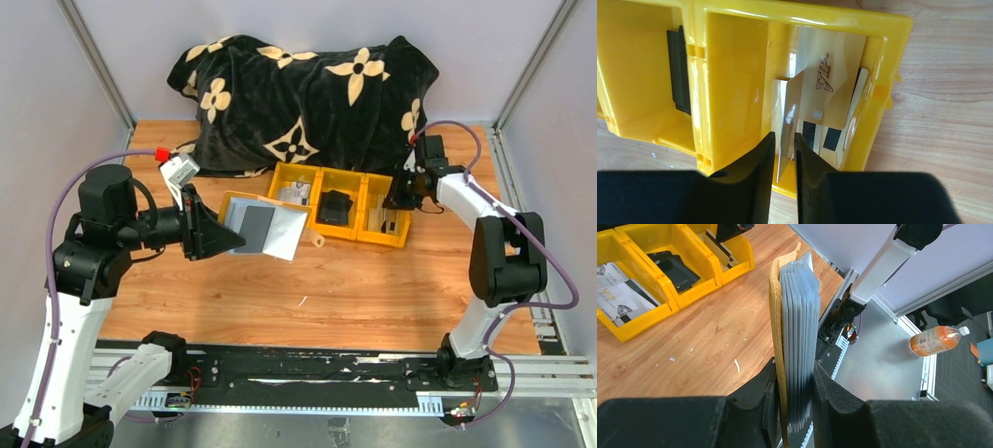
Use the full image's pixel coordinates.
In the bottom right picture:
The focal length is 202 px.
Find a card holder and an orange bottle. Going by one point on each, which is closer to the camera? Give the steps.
Card holder: pixel (797, 318), depth ≈ 8.9 cm
Orange bottle: pixel (935, 341), depth ≈ 77.8 cm
Compare the depths: 8.9 < 77.8
Answer: card holder
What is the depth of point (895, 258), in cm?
42.9
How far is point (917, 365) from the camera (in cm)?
84.9
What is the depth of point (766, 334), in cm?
55.0
